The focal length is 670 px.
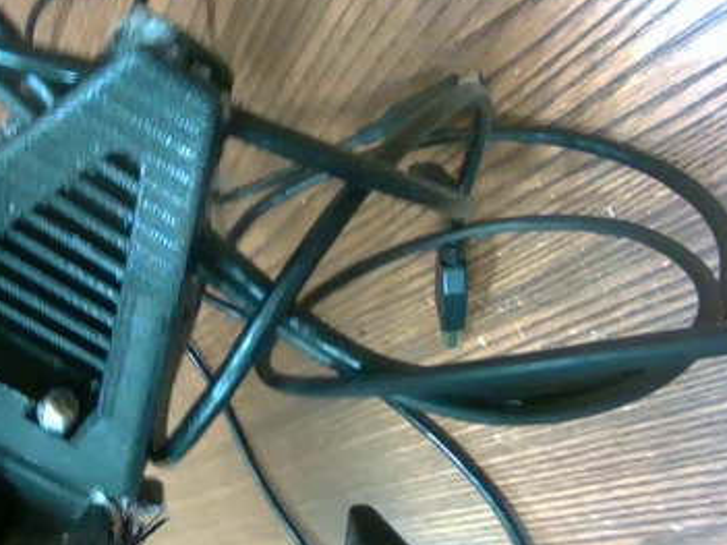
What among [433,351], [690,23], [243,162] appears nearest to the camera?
[690,23]

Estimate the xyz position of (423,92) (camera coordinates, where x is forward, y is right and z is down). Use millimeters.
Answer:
(222, 18, -58)

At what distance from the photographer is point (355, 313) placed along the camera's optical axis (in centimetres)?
27.6

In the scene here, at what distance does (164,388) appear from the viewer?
113mm

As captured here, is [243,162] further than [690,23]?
Yes

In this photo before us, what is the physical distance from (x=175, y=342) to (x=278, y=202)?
0.565ft

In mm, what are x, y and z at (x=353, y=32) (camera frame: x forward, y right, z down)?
(230, -4, -81)

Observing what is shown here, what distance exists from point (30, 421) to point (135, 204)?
1.73 inches

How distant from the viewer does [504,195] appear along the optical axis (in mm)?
219

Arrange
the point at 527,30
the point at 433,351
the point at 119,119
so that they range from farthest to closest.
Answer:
the point at 433,351, the point at 527,30, the point at 119,119

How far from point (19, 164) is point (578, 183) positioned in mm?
157

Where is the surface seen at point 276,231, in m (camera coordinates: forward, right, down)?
(0.286, -0.038, -0.018)

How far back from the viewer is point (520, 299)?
229 mm

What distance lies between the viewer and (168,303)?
10.5 cm

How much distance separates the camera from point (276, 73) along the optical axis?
0.256 meters

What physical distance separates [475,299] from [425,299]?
0.066 feet

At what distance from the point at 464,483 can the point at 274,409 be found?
105mm

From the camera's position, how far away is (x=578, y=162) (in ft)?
0.664

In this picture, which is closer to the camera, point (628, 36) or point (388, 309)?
point (628, 36)

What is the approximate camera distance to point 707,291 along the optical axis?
19.4cm

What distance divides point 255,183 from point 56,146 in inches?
7.46

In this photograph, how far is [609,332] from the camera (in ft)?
0.706

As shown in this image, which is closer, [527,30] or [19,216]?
[19,216]
